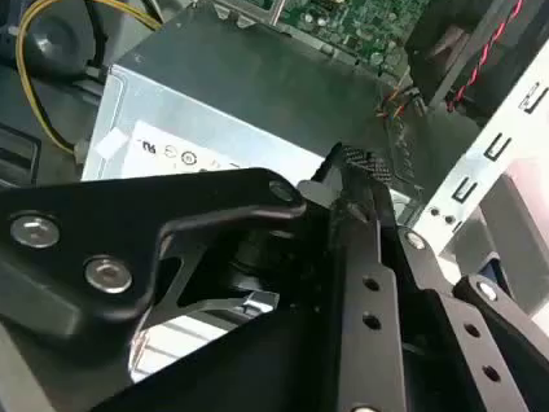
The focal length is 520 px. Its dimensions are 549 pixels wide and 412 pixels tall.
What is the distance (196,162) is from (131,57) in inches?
1.96

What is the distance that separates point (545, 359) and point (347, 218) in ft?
0.167

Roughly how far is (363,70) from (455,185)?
0.157m

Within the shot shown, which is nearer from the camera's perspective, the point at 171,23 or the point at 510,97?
the point at 510,97

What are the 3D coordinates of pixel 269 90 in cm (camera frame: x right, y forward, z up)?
(-0.2, 24.9, 5.6)

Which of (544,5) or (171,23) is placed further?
(171,23)

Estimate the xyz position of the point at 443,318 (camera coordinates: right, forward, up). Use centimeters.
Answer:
(3.1, 9.3, -2.1)

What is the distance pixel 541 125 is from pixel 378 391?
1.121 ft

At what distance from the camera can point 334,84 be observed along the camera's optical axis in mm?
295

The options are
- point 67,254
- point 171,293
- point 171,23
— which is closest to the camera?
point 67,254

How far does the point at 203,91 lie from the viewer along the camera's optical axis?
219 mm

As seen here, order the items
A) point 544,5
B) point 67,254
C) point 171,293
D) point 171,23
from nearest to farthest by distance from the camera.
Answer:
point 67,254 → point 171,293 → point 544,5 → point 171,23

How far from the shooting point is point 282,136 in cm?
21.6

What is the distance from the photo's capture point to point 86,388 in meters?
0.069

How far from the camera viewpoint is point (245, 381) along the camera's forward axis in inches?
2.85

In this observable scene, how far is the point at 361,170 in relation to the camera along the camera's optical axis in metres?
0.150

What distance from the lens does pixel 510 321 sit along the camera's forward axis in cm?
10.4

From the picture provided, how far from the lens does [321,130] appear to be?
0.783ft

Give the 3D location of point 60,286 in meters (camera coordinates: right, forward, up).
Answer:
(-0.027, 0.068, -0.010)

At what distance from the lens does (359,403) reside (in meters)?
0.065

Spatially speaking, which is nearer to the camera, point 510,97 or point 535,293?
point 510,97

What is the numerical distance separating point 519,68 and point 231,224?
134 mm

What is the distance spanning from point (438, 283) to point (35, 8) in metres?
0.286
